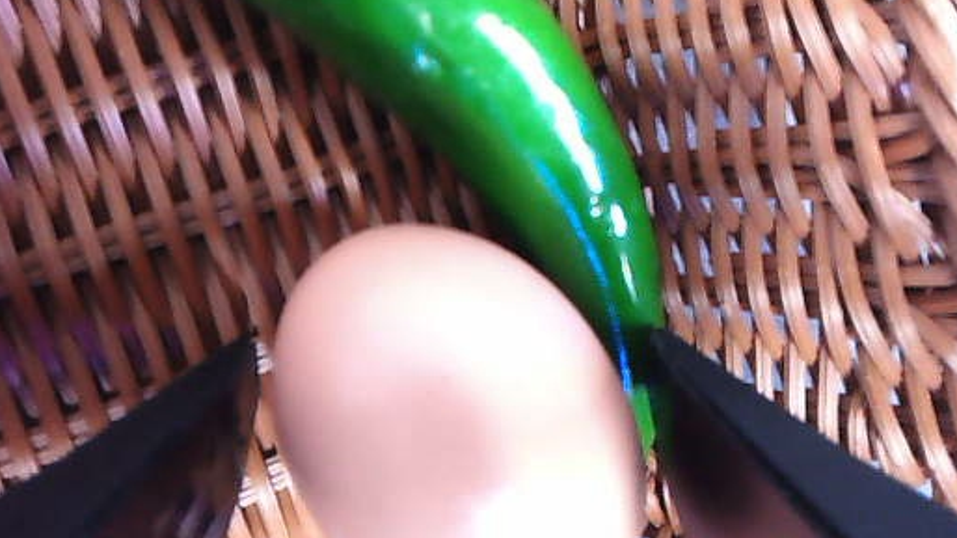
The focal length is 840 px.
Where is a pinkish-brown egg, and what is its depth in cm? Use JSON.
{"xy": [455, 427], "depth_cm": 10.0}
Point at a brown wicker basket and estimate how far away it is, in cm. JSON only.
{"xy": [112, 161], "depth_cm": 12.2}
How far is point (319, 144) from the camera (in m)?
0.13
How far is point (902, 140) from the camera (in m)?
0.11
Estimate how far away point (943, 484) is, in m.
0.12
